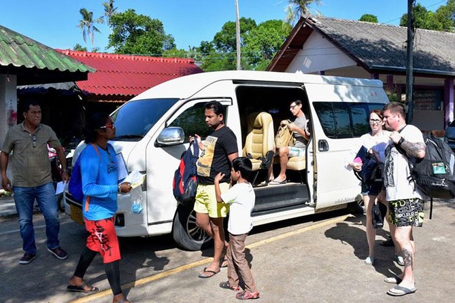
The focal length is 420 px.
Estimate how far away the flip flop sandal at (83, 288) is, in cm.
414.5
